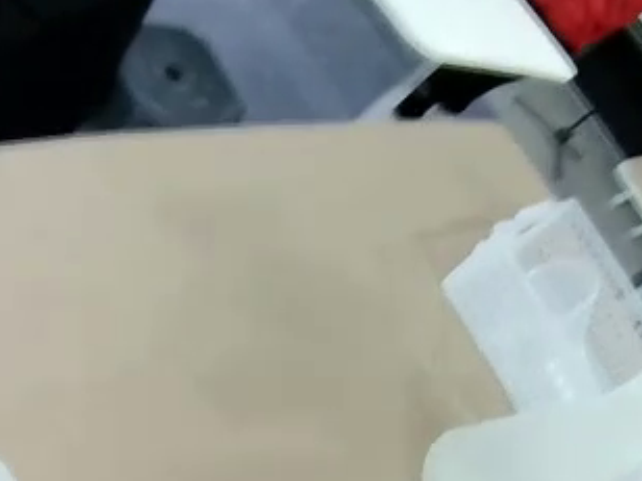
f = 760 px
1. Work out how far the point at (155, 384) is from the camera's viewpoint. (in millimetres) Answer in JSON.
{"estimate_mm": 383}
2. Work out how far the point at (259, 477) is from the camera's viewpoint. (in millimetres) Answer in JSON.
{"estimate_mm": 390}
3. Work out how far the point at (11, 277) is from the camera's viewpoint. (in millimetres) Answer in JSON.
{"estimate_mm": 361}
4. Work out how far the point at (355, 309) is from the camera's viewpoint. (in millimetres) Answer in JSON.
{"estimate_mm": 528}
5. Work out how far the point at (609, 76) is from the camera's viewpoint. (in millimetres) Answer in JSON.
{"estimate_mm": 4270}
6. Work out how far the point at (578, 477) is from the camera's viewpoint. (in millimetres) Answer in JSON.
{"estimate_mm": 407}
